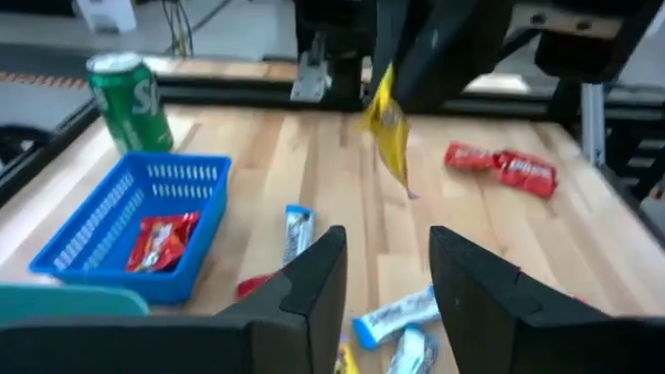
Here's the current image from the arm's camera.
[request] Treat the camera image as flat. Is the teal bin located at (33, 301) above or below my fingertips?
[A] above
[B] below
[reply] [B] below
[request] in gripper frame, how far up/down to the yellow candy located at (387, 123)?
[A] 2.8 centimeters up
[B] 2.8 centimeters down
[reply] [A] 2.8 centimeters up
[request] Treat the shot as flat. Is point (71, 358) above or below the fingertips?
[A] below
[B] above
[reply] [A] below
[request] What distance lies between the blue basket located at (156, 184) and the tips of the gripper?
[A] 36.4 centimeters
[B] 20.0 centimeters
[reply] [A] 36.4 centimeters
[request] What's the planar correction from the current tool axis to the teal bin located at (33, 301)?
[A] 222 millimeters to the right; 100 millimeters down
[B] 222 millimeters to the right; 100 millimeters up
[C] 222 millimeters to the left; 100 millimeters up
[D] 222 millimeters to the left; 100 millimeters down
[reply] [D] 222 millimeters to the left; 100 millimeters down
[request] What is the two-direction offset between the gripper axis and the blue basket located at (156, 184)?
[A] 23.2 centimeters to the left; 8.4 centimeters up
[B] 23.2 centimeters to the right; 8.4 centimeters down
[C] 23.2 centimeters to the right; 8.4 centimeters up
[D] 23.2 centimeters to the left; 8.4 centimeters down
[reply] [D] 23.2 centimeters to the left; 8.4 centimeters down
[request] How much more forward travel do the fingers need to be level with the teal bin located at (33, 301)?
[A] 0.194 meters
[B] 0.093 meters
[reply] [B] 0.093 meters
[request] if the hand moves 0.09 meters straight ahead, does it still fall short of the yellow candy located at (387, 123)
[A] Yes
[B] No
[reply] [B] No
